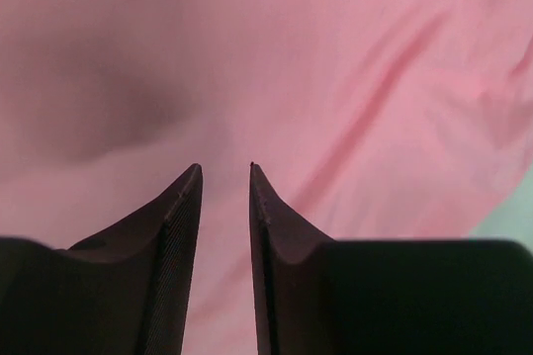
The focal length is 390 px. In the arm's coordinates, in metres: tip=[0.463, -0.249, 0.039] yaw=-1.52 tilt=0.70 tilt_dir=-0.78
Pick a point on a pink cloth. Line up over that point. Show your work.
Pink cloth: at (350, 39)
Going straight down, the gripper lands at: (197, 146)
Offset right in the image ≈ 0.081 m
Offset up in the image ≈ 0.039 m
Image right, in the arm's axes = (cos(yaw), sin(yaw)) = (cos(-1.52), sin(-1.52)) = (0.051, -0.999)
Image up, in the arm's axes = (-sin(yaw), cos(yaw)) = (0.999, 0.051)
Move = offset right × image right + offset up × image up = 0.081 × (0.051, -0.999) + 0.039 × (0.999, 0.051) = (0.043, -0.079) m
Goal = tip + move = (0.463, -0.249) + (0.043, -0.079) = (0.506, -0.328) m
Distance to move = √(0.043² + (-0.079)²) = 0.090 m
Lined up before moving (within 0.02 m)? 0.090 ≥ 0.02, so no
